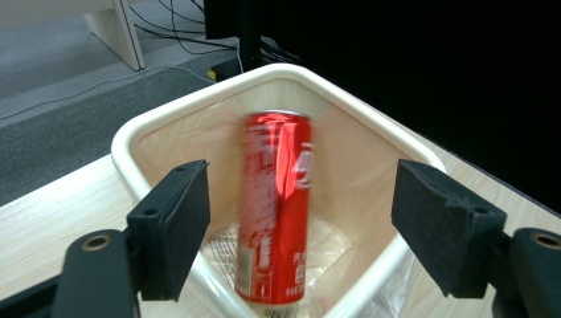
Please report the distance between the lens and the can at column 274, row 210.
~20.1 centimetres
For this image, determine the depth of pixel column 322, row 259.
~27.8 centimetres
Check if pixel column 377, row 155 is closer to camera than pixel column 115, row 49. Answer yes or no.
yes
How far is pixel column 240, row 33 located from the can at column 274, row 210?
~135.2 centimetres
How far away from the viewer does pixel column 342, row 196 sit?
~27.0 centimetres
